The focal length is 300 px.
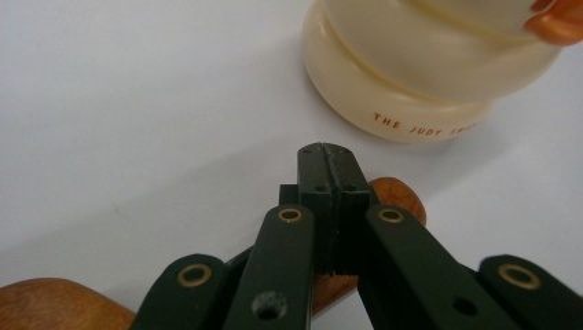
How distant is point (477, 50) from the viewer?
3.76 inches

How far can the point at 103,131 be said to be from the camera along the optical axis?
12.6 cm

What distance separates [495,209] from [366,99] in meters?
0.088

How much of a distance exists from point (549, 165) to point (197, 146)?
0.191 m

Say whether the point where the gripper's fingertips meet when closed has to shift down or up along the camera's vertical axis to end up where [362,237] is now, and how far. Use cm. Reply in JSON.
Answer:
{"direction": "down", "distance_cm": 1.7}

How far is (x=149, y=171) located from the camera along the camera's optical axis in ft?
0.401

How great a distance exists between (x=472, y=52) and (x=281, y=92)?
0.085m

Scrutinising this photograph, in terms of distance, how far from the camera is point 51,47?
0.138 metres

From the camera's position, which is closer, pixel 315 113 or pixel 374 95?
pixel 374 95

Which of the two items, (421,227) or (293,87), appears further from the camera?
(293,87)

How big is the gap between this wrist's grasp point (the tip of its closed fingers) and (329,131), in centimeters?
4.2

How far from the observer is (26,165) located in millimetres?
114

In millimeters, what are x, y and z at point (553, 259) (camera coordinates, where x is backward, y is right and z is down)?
(-142, 125, 45)

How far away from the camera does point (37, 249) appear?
103 millimetres

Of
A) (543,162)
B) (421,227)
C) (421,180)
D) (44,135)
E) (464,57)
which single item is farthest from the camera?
(543,162)

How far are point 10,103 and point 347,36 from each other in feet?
0.461

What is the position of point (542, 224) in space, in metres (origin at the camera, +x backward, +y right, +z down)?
(-0.149, 0.126, 0.030)

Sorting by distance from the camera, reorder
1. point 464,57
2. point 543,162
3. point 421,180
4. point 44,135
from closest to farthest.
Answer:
point 464,57 → point 44,135 → point 421,180 → point 543,162

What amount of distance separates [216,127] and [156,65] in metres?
0.045

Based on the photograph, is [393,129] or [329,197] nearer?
[329,197]

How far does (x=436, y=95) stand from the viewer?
4.47 inches

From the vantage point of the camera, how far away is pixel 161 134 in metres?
0.130

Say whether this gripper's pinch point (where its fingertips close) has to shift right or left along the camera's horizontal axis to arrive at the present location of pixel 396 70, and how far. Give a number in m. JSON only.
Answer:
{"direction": "right", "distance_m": 0.029}

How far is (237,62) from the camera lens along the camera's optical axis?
15.5 centimetres

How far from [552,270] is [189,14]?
22.4 centimetres

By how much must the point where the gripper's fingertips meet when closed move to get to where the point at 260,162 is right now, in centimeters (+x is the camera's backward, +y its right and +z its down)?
(-2.2, -2.4, -0.3)

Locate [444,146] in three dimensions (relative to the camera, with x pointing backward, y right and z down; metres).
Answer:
(-0.159, 0.082, -0.010)
